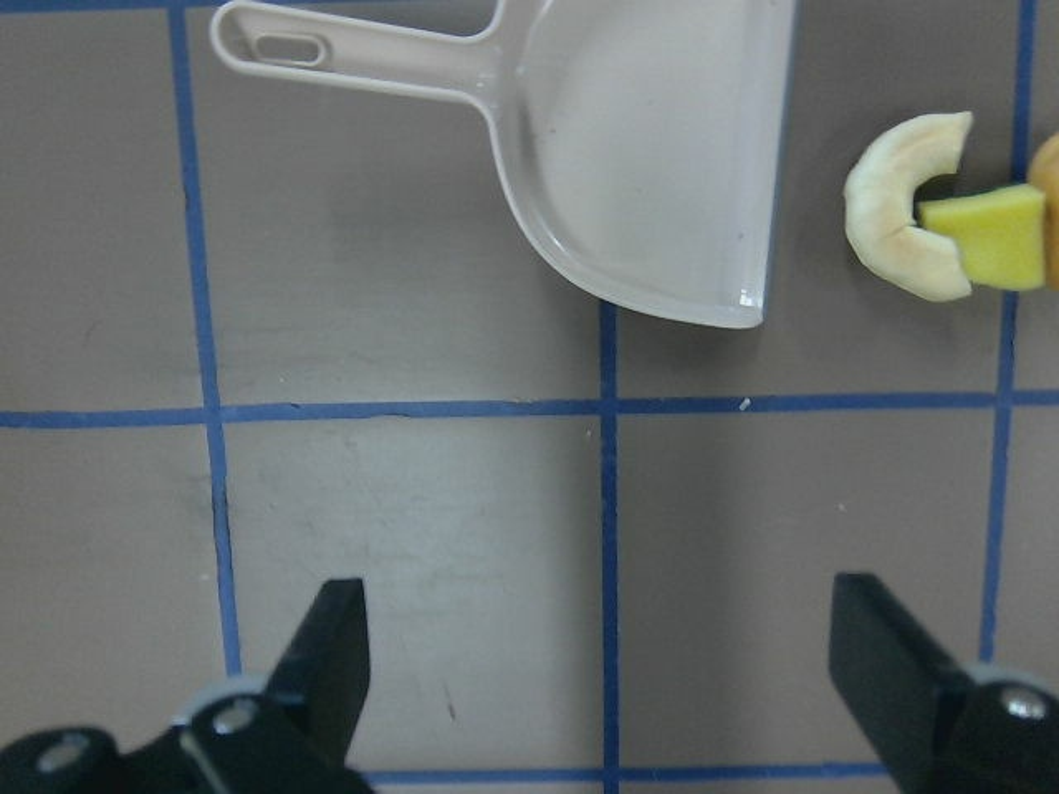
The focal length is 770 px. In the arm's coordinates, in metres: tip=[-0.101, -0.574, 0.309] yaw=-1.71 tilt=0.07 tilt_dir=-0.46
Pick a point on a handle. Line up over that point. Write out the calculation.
Handle: at (262, 40)
Going straight down, the gripper lands at: (563, 390)
Error right in the picture ≈ -0.140 m
Error up in the picture ≈ 0.179 m
Picture right, in the arm's axes = (cos(yaw), sin(yaw)) = (cos(-1.71), sin(-1.71)) = (-0.139, -0.990)
Picture up, in the arm's axes = (-sin(yaw), cos(yaw)) = (0.990, -0.139)
Move = error right × picture right + error up × picture up = -0.140 × (-0.139, -0.990) + 0.179 × (0.990, -0.139) = (0.197, 0.114) m
New position = tip + move = (-0.101, -0.574) + (0.197, 0.114) = (0.096, -0.460) m
Distance to move = √(0.197² + 0.114²) = 0.228 m
Lined up already (within 0.02 m)? 0.228 ≥ 0.02, so no
